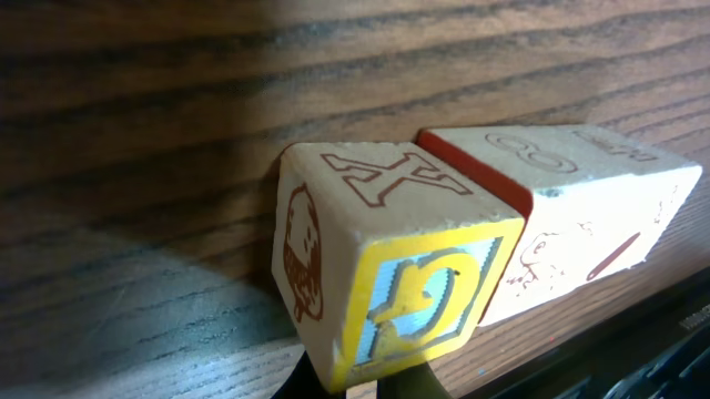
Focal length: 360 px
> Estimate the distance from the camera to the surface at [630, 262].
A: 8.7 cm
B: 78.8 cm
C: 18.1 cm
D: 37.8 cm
A
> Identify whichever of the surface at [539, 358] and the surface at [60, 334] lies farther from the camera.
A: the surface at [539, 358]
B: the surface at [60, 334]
A
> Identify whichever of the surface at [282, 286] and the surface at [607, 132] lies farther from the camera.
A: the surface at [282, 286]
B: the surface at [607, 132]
B
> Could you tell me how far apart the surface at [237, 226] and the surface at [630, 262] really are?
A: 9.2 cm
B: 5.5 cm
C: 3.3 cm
A
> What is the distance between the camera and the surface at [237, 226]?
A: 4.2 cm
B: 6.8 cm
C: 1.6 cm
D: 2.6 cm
B
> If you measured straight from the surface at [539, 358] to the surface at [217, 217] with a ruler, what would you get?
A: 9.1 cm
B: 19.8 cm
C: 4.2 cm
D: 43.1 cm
B
